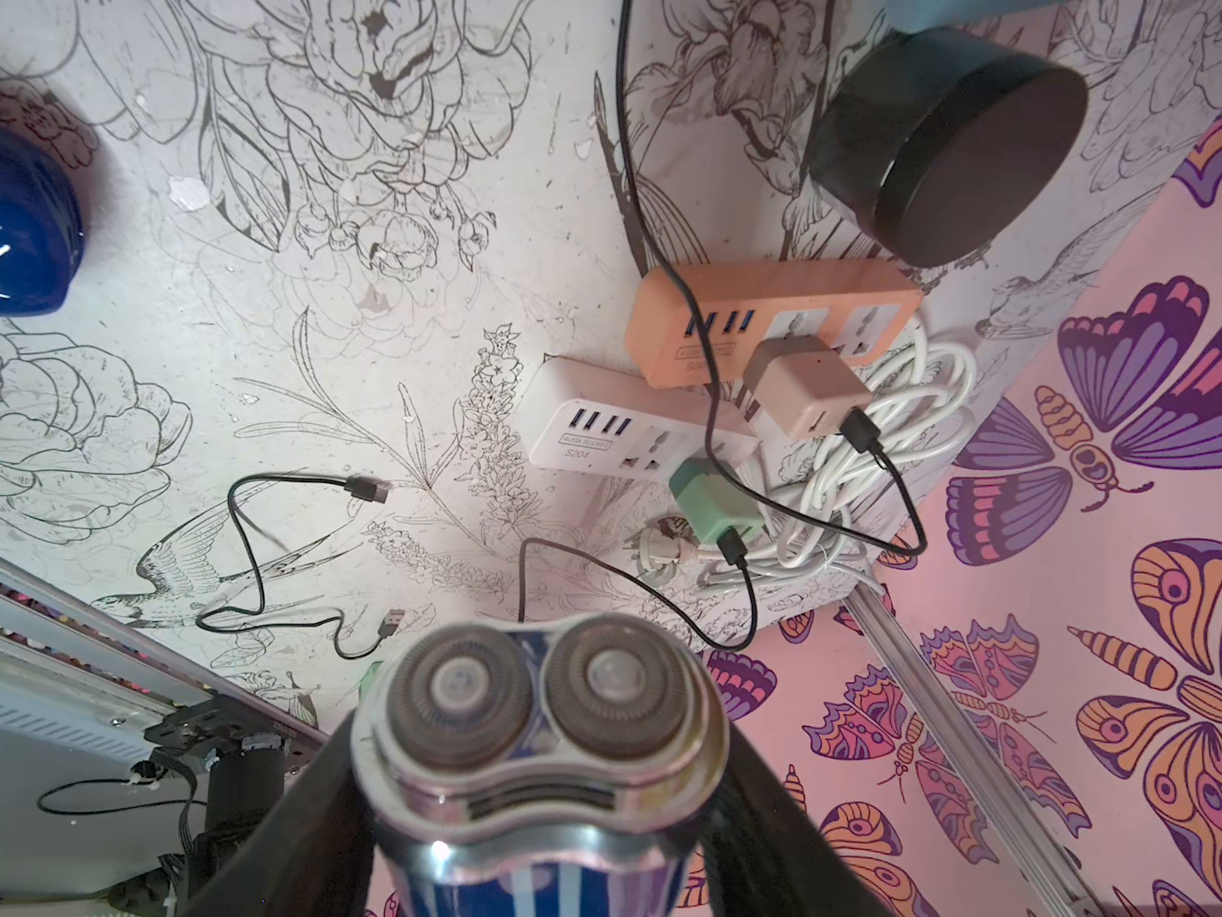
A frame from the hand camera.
Question: How much distance separates the camera from the orange power strip at pixel [852, 303]?
A. 19in
B. 11in
C. 34in
D. 60in
Answer: B

Question: How far away does the white power strip at pixel [598, 425] sit from the point where this was shot?
A. 11in
B. 17in
C. 27in
D. 43in
Answer: A

Question: Farther one, the blue twin-head electric shaver at pixel [542, 740] or the green adapter?
A. the blue twin-head electric shaver
B. the green adapter
Answer: B

Question: Wider than 0.69in? I mean the green adapter.
A. No
B. Yes
Answer: B

